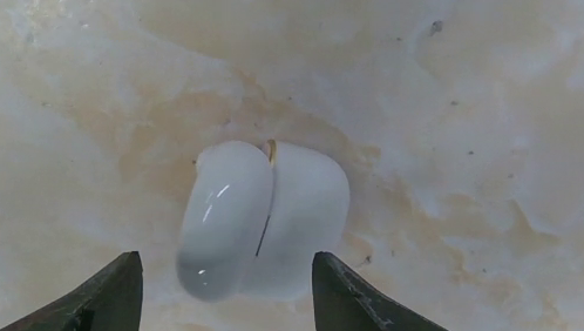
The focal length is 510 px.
depth to the spot at pixel 347,207 ... 17.4 cm
camera-nearest of the spot at pixel 426,264 and the spot at pixel 228,254 ... the spot at pixel 228,254
nearer the camera, the spot at pixel 385,164 or the spot at pixel 92,73 ... the spot at pixel 92,73
the spot at pixel 436,130 depth (from camera) ... 17.9 cm
3D distance between the spot at pixel 385,164 and the spot at pixel 347,207 ... 2.1 cm
viewer distance to the spot at pixel 396,120 ... 17.6 cm
the spot at pixel 228,254–the spot at pixel 426,264 distance ... 8.5 cm
